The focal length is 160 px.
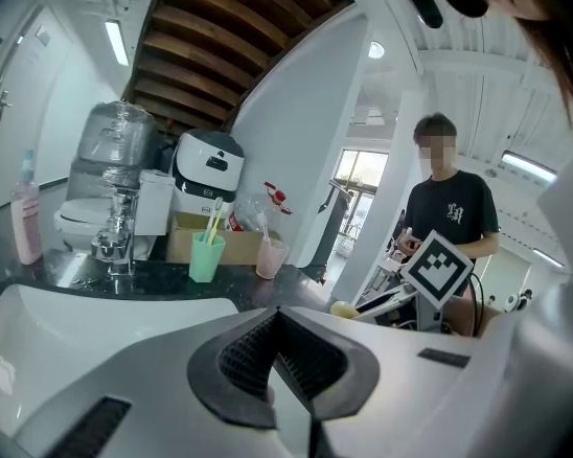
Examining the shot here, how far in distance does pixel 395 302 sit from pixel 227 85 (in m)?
2.207

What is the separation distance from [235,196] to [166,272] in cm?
126.6

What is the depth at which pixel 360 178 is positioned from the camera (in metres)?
5.555

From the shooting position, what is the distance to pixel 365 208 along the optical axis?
17.100 ft

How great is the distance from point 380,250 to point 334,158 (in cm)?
95.0

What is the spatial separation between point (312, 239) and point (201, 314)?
1180mm

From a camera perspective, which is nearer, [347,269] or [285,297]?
[285,297]

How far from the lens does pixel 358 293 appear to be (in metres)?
1.397

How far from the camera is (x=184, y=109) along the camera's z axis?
147.0cm

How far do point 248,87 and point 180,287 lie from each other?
6.469ft

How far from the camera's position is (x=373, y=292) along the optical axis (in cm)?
230.9

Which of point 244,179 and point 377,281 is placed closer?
point 244,179

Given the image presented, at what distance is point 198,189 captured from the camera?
1037mm

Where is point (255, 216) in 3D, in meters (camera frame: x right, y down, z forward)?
(-0.171, -0.068, 0.863)

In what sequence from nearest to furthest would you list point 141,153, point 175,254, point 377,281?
point 175,254 < point 141,153 < point 377,281

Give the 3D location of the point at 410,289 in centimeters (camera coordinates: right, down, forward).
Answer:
(16.2, 7.7, 17.1)

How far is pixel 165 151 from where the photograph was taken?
1431 mm

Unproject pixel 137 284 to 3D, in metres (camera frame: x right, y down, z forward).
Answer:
(-0.264, 0.101, 0.204)

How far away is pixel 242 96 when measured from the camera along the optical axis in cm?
144.7

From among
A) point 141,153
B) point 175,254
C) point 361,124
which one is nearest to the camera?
point 175,254

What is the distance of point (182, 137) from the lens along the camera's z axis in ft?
3.239

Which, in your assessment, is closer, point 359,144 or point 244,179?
point 244,179

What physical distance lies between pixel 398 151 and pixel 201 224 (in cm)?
184.4
